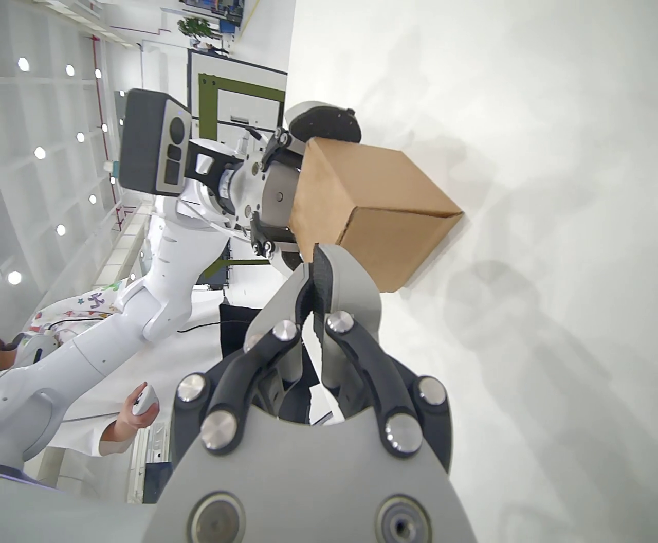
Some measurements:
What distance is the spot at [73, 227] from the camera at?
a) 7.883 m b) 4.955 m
b) 4.955 m
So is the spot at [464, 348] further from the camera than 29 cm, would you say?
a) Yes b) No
b) No
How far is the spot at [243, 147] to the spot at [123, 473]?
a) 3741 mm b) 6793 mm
b) 6793 mm
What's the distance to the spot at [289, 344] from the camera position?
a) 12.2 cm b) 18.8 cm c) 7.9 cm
c) 7.9 cm
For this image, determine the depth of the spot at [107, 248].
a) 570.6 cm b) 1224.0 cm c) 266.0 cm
a) 570.6 cm
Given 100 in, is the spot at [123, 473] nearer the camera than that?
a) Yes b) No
b) No
